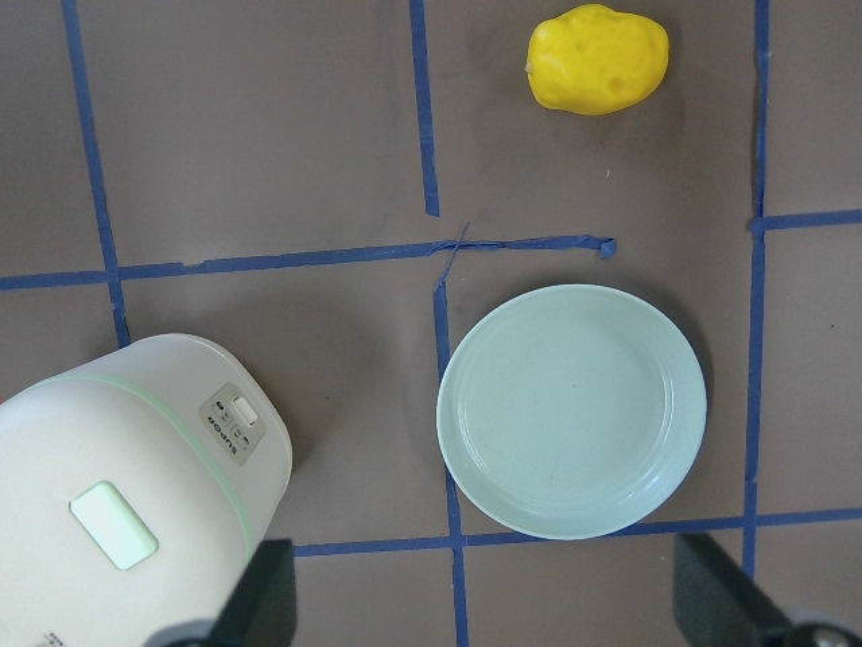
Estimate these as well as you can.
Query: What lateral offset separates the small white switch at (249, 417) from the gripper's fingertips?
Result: Left: 13.5 centimetres.
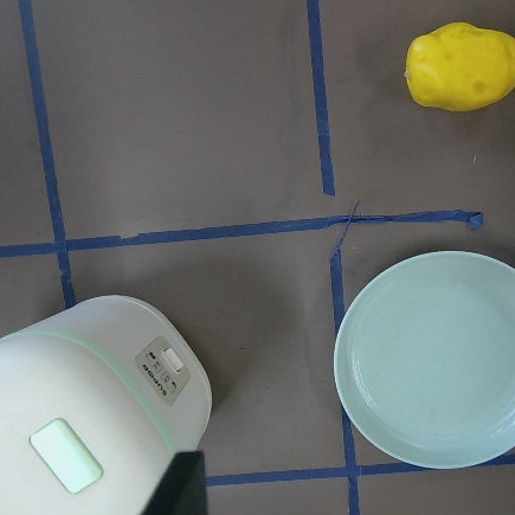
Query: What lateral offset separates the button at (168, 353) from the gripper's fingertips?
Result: Left: 13.9 centimetres.
